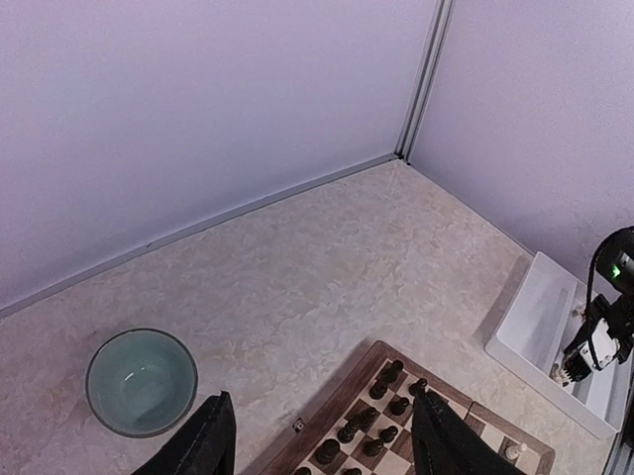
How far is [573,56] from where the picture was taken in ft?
1.54

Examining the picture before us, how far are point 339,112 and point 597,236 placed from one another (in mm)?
593

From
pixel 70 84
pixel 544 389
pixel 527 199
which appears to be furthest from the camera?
pixel 527 199

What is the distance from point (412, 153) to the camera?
866 mm

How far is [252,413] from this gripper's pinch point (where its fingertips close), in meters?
0.30

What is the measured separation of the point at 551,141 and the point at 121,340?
31.00 inches

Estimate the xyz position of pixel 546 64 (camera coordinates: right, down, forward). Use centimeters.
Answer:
(44.2, -33.6, 51.9)

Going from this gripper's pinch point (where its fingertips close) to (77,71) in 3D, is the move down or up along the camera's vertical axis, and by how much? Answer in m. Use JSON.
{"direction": "up", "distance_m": 0.242}

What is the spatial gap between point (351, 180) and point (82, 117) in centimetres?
51.6

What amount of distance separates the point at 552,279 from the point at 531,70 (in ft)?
1.36

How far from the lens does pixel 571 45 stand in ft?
1.52

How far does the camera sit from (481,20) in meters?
0.58

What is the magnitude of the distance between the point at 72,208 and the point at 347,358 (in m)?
0.42

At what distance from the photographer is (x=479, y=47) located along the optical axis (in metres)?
0.61

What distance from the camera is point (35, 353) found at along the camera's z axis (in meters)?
0.34

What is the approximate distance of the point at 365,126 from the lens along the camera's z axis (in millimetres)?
722

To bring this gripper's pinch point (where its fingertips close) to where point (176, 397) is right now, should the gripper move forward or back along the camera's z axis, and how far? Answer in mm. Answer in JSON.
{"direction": "forward", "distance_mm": 222}

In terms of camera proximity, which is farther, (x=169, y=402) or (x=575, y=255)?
(x=575, y=255)

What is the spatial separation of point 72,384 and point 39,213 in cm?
22.8

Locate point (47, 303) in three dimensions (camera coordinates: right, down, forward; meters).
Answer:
(-0.389, 0.094, 0.392)

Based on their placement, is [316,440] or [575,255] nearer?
[316,440]

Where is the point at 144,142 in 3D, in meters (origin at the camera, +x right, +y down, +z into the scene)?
(-0.237, -0.130, 0.426)

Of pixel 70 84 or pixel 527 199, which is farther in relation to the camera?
pixel 527 199

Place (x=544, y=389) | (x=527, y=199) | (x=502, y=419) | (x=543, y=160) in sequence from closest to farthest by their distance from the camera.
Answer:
1. (x=502, y=419)
2. (x=544, y=389)
3. (x=543, y=160)
4. (x=527, y=199)

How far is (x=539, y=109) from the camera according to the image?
57.1 centimetres

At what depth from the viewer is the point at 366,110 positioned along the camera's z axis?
0.69 metres

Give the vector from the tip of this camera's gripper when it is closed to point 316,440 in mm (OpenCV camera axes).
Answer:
(-3, 155, 220)
